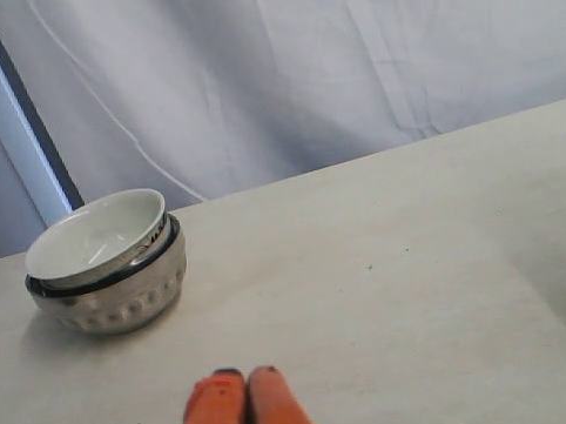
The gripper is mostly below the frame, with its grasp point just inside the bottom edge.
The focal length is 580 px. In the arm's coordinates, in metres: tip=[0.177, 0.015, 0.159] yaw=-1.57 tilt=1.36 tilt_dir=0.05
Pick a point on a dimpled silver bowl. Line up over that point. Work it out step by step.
Dimpled silver bowl: at (118, 308)
Going straight down, the gripper lands: below the image
Error right in the image ~ -0.141 m
Error up in the image ~ 0.282 m
Image right, in the arm's axes = (cos(yaw), sin(yaw)) = (cos(-1.57), sin(-1.57)) = (0.001, -1.000)
Image up, in the arm's axes = (-sin(yaw), cos(yaw)) = (1.000, 0.001)
Move = error right * image right + error up * image up = -0.141 * (0.001, -1.000) + 0.282 * (1.000, 0.001) = (0.282, 0.141) m
New position = tip + move = (0.177, 0.015) + (0.282, 0.141) = (0.459, 0.156) m
Distance to move = sqrt(0.282**2 + 0.141**2) = 0.315 m
Already lined up (within 0.02 m)? 0.315 >= 0.02, so no
